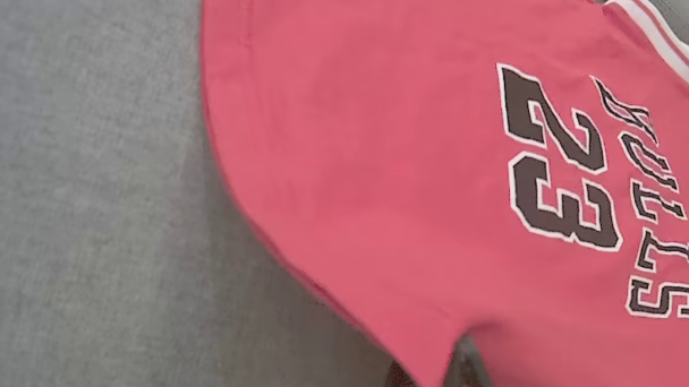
Input: how far away is point <59, 188> from the camera in this shot
Reply in plain English.
Output: The photo places point <59, 188> at a depth of 6.5 inches.
Input: Work out how far point <111, 207> is from the camera's viewpoint. Reply in plain English.
Output: Point <111, 207> has a depth from the camera of 6.7 inches.
Input: Need the closer of point <255, 114> and point <363, 52> to the camera. Reply in plain English.
Output: Between point <255, 114> and point <363, 52>, the one closer to the camera is point <255, 114>.
Input: How far does point <305, 83> lie from the point of view of this shot? Reply in plain English.
Output: Point <305, 83> lies at roughly 8.6 inches from the camera.
Input: Let me know the depth of point <546, 299>. Reply in plain English.
Output: From where the picture was taken, point <546, 299> is about 9.0 inches away.
Input: Work out how far point <272, 121> is from the camera's viewpoint. Reply in plain English.
Output: In camera coordinates, point <272, 121> has a depth of 7.9 inches.
Input: Please compute the straight-line distance between point <255, 114> and point <111, 207>. Reply in plain English.
Output: The distance from point <255, 114> to point <111, 207> is 2.2 inches.
